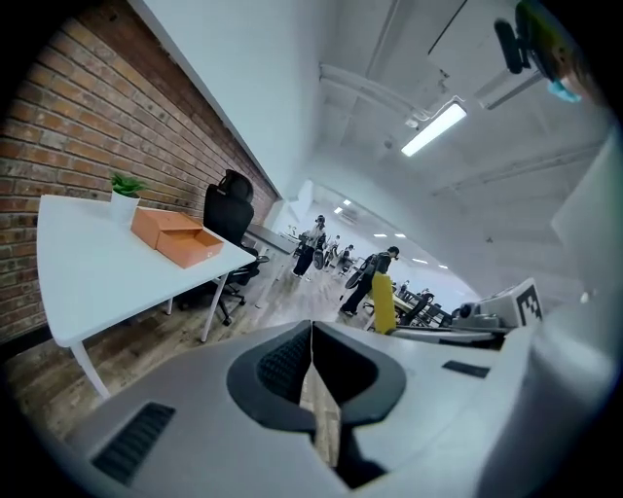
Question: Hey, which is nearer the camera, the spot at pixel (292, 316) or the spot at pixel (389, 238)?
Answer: spot at pixel (292, 316)

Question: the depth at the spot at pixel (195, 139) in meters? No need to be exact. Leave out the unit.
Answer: 0.7

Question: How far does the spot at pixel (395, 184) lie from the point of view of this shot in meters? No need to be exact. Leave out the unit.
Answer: 3.0

